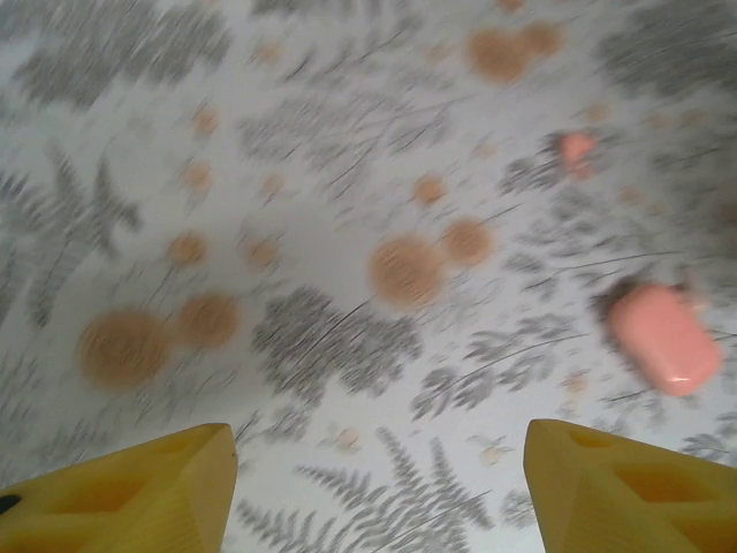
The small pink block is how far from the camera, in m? approximately 0.240 m
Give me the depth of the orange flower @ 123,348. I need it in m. approximately 0.214 m
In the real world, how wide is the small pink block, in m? approximately 0.059 m
